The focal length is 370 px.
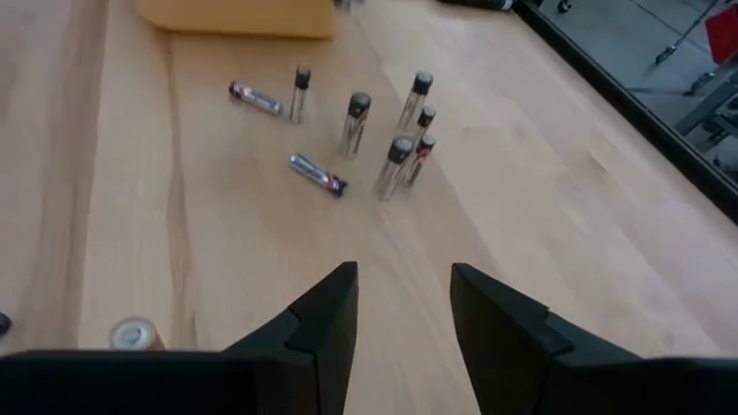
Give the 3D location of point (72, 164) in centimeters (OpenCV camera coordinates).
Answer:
(-17.4, -2.6, 21.4)

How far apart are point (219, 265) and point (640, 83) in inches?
140.26

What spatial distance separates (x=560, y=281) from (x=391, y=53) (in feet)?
0.912

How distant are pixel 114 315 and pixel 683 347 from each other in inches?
13.42

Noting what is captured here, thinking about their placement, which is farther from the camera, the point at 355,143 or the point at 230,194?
the point at 355,143

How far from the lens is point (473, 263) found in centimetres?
24.6

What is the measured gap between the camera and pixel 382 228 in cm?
24.5

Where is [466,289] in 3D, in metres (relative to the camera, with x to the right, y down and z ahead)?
(0.023, 0.020, 0.091)

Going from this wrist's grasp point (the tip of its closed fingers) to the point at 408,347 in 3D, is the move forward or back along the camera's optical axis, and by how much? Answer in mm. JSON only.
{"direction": "forward", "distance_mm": 90}

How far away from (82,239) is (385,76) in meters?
0.278

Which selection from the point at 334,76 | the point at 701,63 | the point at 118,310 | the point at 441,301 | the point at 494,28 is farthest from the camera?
the point at 701,63

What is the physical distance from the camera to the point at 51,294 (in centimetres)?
17.0

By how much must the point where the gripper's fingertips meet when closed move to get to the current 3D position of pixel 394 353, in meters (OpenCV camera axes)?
(0.001, 0.057, 0.086)

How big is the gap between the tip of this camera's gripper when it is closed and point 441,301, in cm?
12.2

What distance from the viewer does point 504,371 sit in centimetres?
7.2

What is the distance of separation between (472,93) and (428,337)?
27.3 centimetres

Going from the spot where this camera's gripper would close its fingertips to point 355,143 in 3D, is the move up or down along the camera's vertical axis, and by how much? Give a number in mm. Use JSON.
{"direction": "up", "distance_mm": 66}

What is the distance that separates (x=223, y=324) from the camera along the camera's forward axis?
0.181m

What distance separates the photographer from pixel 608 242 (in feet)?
0.969

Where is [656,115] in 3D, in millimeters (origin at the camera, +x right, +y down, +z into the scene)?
(328, -109, 427)

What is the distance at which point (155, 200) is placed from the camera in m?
0.214

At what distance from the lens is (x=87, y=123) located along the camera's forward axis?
0.770 feet

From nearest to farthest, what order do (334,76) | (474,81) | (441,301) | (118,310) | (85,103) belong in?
(118,310) < (441,301) < (85,103) < (334,76) < (474,81)

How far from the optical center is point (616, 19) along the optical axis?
3.757m

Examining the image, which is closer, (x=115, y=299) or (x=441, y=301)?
(x=115, y=299)

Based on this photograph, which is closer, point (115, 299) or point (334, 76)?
point (115, 299)

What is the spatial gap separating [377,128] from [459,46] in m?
0.216
